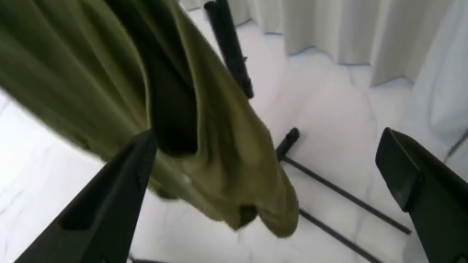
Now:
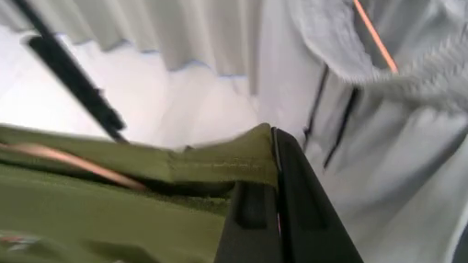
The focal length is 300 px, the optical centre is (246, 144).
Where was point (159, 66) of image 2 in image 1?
[280, 48]
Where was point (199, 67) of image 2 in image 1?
[318, 54]
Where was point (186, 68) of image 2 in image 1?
[304, 53]
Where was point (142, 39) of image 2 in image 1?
[268, 20]
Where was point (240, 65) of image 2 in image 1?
[363, 56]
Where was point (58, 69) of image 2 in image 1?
[221, 33]
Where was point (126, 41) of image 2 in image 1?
[253, 21]
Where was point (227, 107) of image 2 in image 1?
[341, 96]
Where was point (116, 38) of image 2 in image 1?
[245, 16]
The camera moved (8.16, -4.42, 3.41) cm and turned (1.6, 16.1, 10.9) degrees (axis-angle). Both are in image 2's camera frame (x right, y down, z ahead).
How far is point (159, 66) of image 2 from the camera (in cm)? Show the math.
In image 1: (280, 48)
Lens distortion: small
With the camera's turn undone = (280, 48) rotated by (-1.6, -16.1, -10.9) degrees = (177, 59)
Parallax in x = 177 - 159 = 18 px
Pixels from centre = 177 - 246 = -69 px
Depth = (focal length * move right - pixels from centre * move ahead) / parallax = (300 * 8.16 - (-69) * 3.41) / 18 = (2448 - (-235.29)) / 18 = 2683.29 / 18 = 149.1 cm
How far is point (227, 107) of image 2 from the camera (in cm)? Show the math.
In image 1: (341, 96)
Lens distortion: small
With the camera's turn undone = (341, 96) rotated by (-1.6, -16.1, -10.9) degrees = (245, 98)
Parallax in x = 245 - 227 = 18 px
Pixels from centre = 245 - 246 = -1 px
Depth = (focal length * move right - pixels from centre * move ahead) / parallax = (300 * 8.16 - (-1) * 3.41) / 18 = (2448 - (-3.41)) / 18 = 2451.41 / 18 = 136.2 cm
